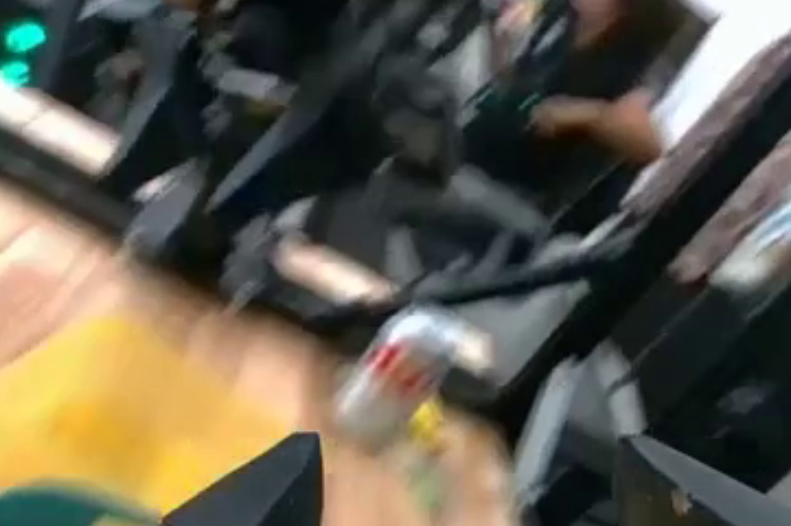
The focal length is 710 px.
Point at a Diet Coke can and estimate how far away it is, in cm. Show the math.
Location: (395, 378)
Edges: (353, 438), (444, 311)
Size in pixels = sqrt((444 - 353)**2 + (438 - 311)**2) = 156 px
Physical size ~ 13.4 cm
Depth = focal length * physical size / size in pixels = 710 * 13.4 / 156 = 61.0 cm
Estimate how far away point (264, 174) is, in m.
0.28
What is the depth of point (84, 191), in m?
0.66
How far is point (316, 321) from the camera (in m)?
0.71
